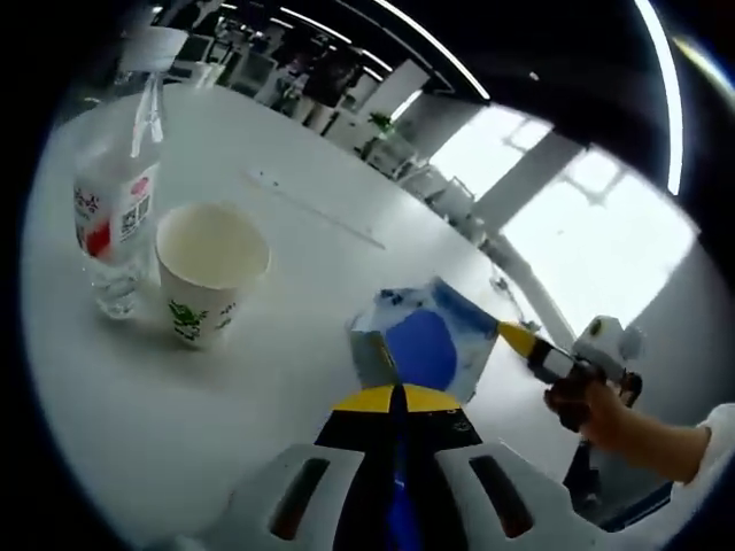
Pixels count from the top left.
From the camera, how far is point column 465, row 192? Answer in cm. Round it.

221 cm

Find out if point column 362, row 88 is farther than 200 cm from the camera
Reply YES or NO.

YES

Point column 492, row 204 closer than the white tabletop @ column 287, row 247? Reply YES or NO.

NO

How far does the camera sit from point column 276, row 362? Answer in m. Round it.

0.17 m

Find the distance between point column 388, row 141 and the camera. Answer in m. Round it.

2.76 m

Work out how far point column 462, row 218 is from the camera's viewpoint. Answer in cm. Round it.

229 cm

